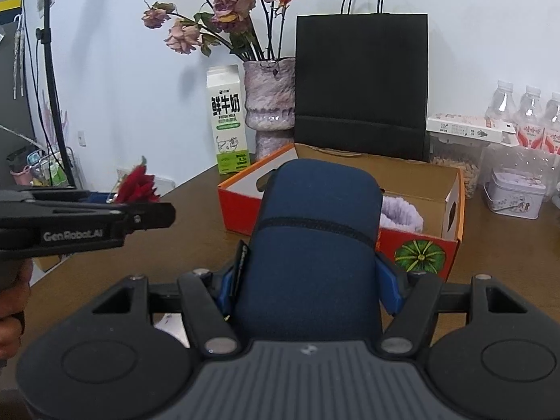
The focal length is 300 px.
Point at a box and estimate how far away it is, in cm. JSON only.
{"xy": [223, 79], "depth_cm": 57.9}
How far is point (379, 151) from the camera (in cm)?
53.3
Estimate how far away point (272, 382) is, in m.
0.045
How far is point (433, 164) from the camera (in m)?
0.483
